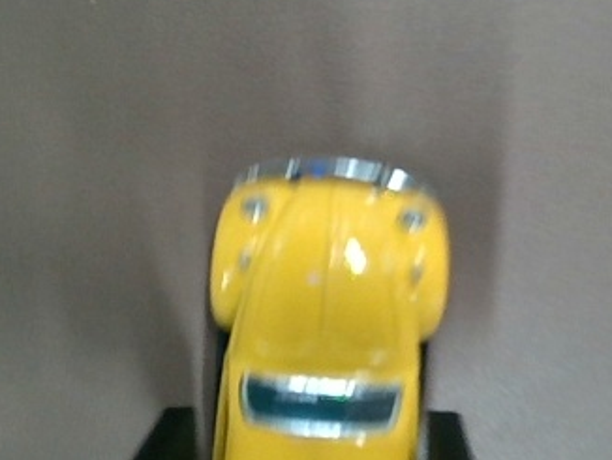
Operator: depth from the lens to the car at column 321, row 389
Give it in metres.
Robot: ~0.139 m
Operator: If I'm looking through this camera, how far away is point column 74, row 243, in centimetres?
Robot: ~15.8 cm
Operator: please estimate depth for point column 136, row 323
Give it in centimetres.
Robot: ~16.2 cm
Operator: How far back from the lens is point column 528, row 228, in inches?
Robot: ~6.1 in
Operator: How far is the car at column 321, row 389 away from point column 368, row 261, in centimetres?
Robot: ~2.6 cm
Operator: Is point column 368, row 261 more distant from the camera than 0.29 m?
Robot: No
